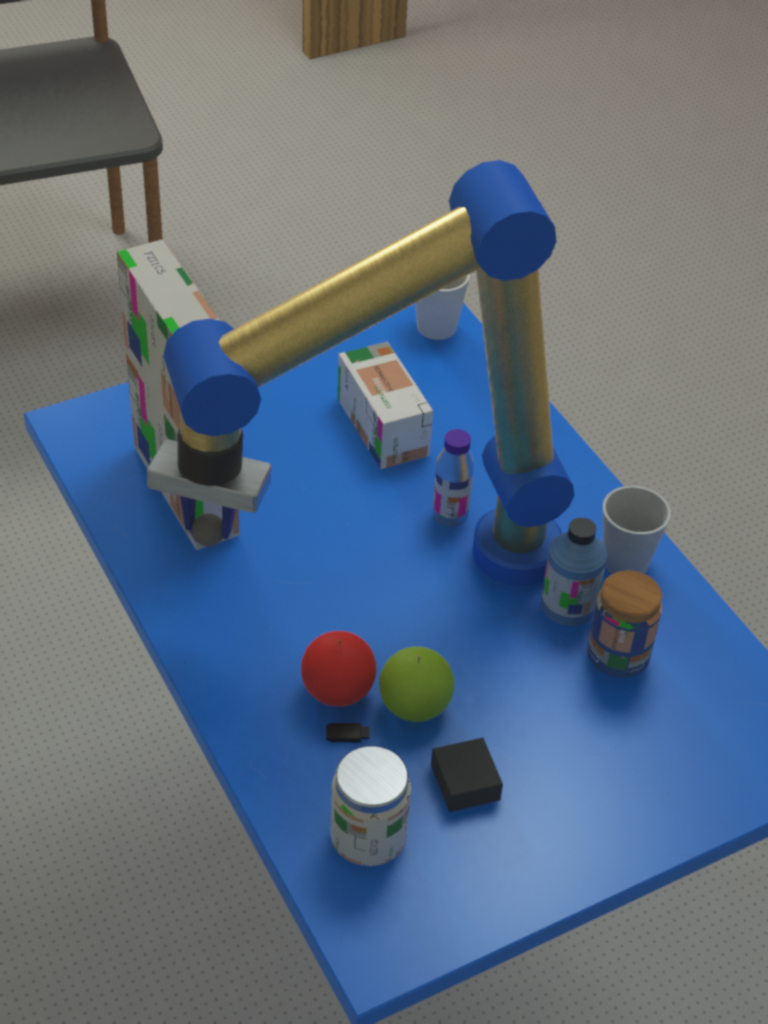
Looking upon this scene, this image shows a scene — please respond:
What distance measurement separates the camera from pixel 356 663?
1719mm

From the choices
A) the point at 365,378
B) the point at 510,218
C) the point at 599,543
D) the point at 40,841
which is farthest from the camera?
the point at 40,841

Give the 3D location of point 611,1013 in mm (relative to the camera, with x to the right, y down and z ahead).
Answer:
(322, 709, 2336)

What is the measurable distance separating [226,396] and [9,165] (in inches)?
60.35

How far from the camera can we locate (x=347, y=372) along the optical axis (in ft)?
6.694

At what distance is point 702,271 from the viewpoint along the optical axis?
11.673 feet

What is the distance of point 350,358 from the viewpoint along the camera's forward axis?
2.047 metres

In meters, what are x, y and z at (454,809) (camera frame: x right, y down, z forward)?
(0.071, 0.301, 1.673)

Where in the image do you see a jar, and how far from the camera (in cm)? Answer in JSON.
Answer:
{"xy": [370, 806], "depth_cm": 155.4}

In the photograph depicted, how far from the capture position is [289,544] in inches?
75.85

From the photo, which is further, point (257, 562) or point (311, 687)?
point (257, 562)

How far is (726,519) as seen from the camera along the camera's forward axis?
303.4 cm

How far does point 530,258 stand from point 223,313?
74.93 inches

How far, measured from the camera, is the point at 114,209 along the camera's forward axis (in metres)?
3.519

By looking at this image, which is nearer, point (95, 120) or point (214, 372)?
point (214, 372)

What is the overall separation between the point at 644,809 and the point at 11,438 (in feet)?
5.821

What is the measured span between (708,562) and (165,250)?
4.762 ft

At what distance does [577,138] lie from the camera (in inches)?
153.60
